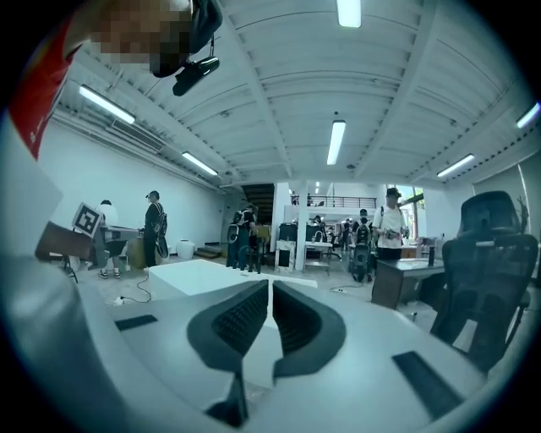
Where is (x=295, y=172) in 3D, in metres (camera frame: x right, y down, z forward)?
(0.734, -1.412, 3.795)

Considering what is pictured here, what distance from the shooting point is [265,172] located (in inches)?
160.02

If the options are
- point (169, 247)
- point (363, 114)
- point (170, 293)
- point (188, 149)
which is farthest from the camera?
point (169, 247)

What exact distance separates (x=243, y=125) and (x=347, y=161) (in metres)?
2.619

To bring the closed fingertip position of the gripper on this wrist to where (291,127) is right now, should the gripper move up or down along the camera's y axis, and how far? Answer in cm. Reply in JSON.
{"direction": "up", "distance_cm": 173.2}

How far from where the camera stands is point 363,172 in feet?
10.395

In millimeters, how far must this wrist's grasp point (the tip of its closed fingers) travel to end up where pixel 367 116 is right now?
2689

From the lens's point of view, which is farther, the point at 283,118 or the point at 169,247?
the point at 169,247

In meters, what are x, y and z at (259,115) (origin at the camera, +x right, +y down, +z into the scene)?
(-0.202, -1.746, 1.833)

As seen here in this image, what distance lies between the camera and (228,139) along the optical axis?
8.063 ft

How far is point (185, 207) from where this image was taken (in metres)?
3.856

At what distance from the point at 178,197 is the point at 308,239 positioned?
4.295 meters

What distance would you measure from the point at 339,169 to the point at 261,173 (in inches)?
95.78

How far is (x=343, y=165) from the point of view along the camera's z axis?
3.082 meters

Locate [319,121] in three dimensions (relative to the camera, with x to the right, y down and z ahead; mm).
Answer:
(819, -1667, 1827)

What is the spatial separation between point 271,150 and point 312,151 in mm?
962

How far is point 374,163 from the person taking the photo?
2657 millimetres

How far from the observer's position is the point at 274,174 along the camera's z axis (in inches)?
156.46

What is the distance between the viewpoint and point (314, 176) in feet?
11.975

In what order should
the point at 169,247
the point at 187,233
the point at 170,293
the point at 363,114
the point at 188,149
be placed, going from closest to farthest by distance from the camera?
the point at 170,293, the point at 363,114, the point at 188,149, the point at 169,247, the point at 187,233

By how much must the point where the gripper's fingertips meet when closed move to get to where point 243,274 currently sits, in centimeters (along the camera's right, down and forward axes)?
(-30.2, 57.7, 122.0)

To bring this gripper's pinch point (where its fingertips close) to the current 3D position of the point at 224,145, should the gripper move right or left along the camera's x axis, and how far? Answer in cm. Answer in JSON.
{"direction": "left", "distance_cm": 111.7}

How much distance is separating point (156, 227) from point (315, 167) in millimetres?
4129

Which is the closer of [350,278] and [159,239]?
[159,239]

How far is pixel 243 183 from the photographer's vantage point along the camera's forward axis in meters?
4.323

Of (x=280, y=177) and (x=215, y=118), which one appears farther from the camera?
(x=280, y=177)

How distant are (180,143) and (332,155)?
3442 millimetres
